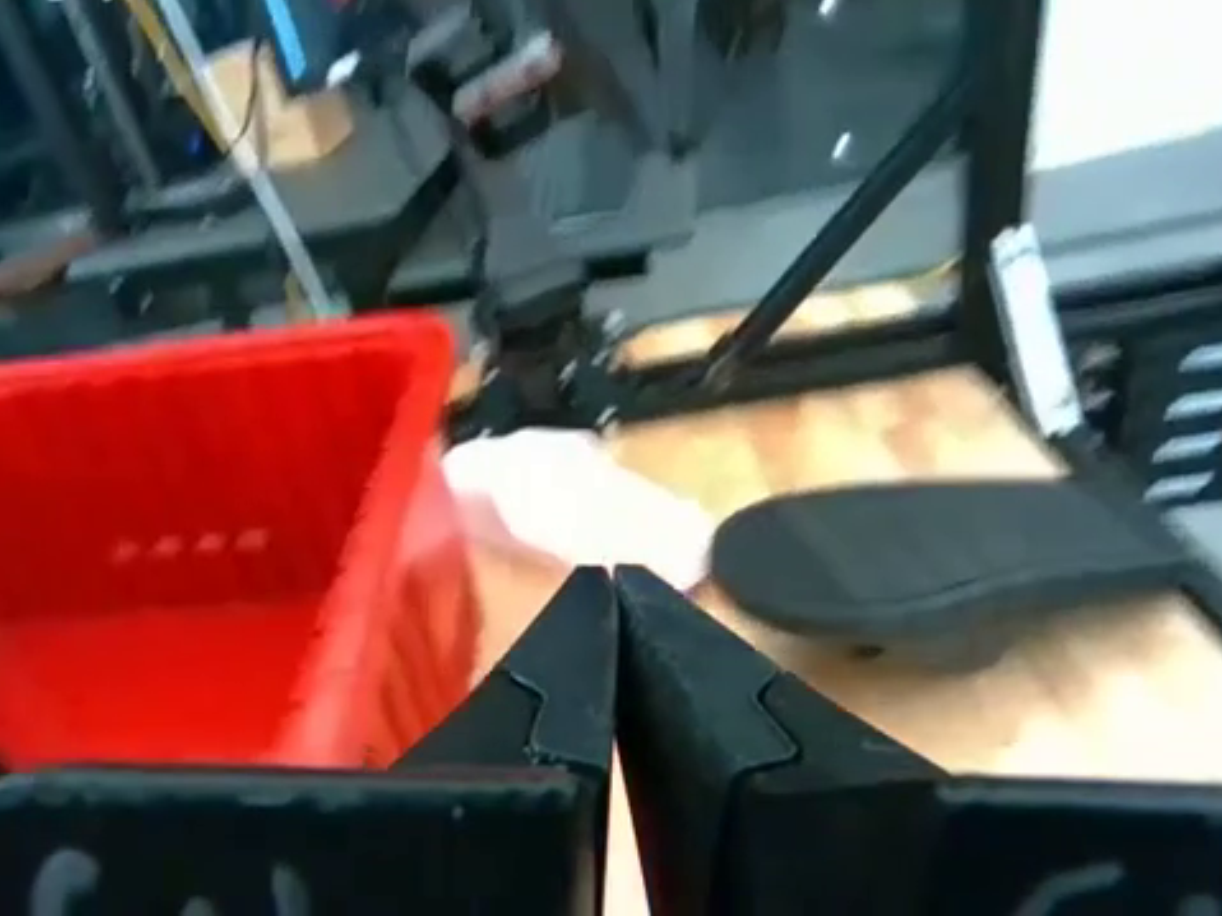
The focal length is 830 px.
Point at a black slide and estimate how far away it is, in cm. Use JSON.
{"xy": [914, 570], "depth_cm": 41.7}
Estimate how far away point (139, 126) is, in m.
3.243
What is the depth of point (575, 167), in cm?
111.3
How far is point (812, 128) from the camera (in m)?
3.421
